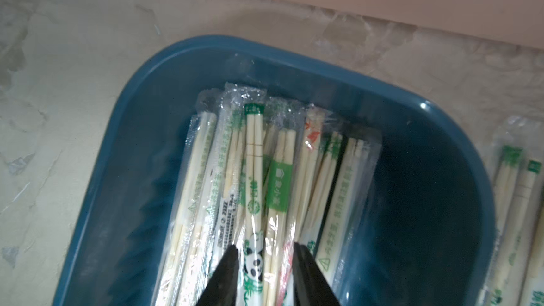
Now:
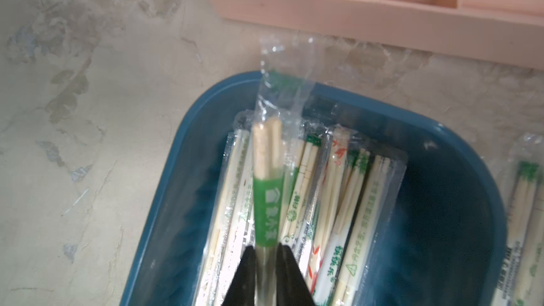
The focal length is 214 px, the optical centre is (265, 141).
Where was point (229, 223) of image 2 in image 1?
[193, 217]
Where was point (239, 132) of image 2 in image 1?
[204, 114]
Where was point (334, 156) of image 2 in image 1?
[306, 141]
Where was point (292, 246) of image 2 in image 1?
[263, 243]
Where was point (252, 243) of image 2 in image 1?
[221, 240]
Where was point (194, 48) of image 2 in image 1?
[152, 18]
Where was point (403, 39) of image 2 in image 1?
[386, 9]
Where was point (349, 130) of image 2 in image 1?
[323, 110]
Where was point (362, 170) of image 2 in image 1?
[335, 155]
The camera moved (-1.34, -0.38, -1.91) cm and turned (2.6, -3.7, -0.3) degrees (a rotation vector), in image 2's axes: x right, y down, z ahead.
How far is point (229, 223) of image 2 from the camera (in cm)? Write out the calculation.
Match in image 1: (193, 217)
Lens distortion: small, but non-square pixels can throw off triangulation
Depth by eye ≈ 16.4 cm
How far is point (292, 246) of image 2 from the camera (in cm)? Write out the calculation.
Match in image 1: (263, 243)
Lens distortion: small, but non-square pixels can throw off triangulation
Depth by eye ≈ 15.8 cm
